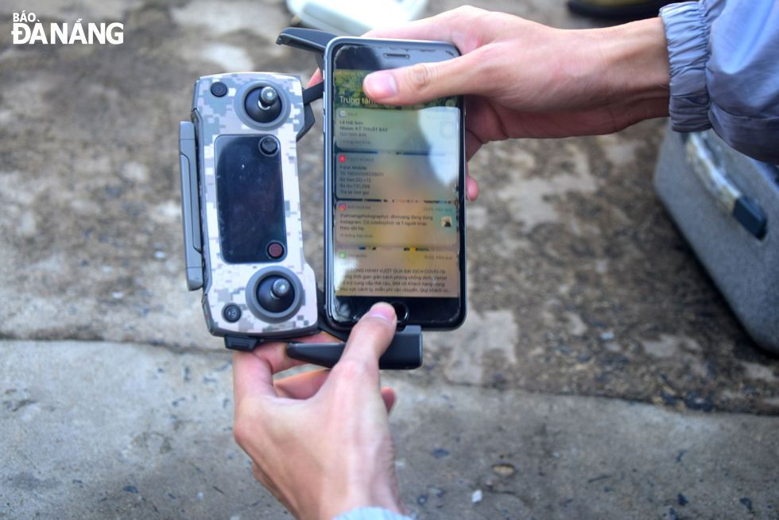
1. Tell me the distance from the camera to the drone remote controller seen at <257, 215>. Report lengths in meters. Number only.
0.385
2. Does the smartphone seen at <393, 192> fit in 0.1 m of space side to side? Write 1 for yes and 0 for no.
1
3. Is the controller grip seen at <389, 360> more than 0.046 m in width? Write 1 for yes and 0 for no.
0
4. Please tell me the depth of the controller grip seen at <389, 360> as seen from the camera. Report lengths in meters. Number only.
0.383
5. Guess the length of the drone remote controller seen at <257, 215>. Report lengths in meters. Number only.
0.136
